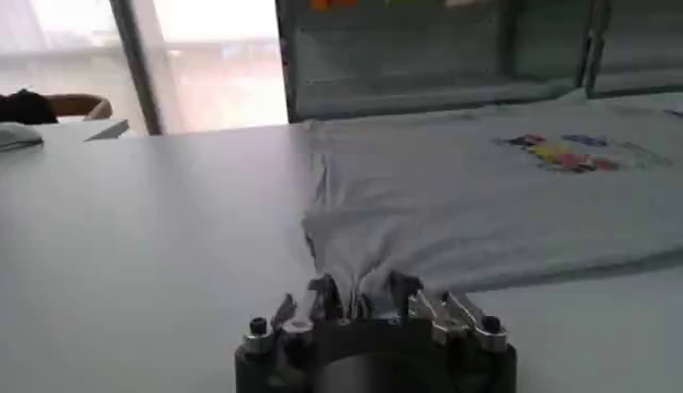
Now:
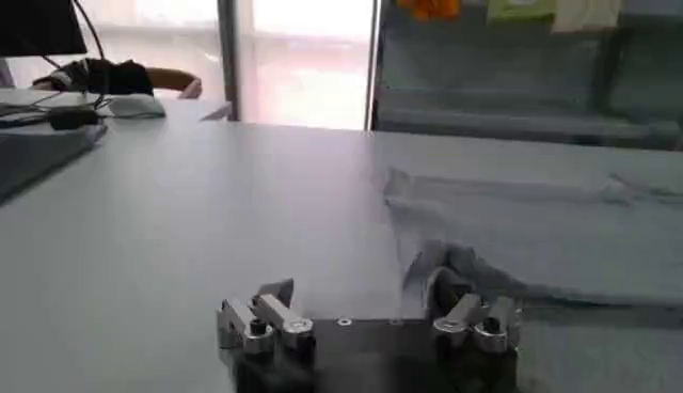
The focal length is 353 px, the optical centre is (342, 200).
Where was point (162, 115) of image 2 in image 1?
[39, 142]
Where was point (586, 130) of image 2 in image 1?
[497, 96]
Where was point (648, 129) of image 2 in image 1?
[550, 88]
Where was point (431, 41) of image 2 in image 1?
[342, 30]
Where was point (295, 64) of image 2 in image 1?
[211, 71]
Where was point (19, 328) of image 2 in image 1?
out of view
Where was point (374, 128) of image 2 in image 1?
[292, 122]
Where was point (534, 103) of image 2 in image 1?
[449, 77]
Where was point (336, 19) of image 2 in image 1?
[245, 20]
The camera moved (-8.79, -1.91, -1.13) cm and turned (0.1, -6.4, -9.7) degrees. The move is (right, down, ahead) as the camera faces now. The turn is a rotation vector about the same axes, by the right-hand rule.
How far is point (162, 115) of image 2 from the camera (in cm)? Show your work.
Match in image 1: (39, 142)
Lens distortion: small
Corrected for the turn = (39, 142) rotated by (-0.1, 6.4, 9.7) degrees = (114, 104)
Disparity in x = 114 - 162 = -48 px
Pixels from centre = 114 - 342 = -228 px
Depth = (focal length * move right - pixels from centre * move ahead) / disparity = (353 * (-8.79) - (-228) * (-1.13)) / (-48) = (-3102.87 - 257.64) / (-48) = -3360.51 / (-48) = 70.0 cm
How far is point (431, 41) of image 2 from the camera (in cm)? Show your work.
Match in image 1: (342, 30)
Lens distortion: small
Corrected for the turn = (342, 30) rotated by (-0.1, 6.4, 9.7) degrees = (410, 35)
Disparity in x = 410 - 431 = -21 px
Pixels from centre = 410 - 342 = 68 px
Depth = (focal length * move right - pixels from centre * move ahead) / disparity = (353 * (-8.79) - 68 * (-1.13)) / (-21) = (-3102.87 - (-76.84)) / (-21) = -3026.03 / (-21) = 144.1 cm
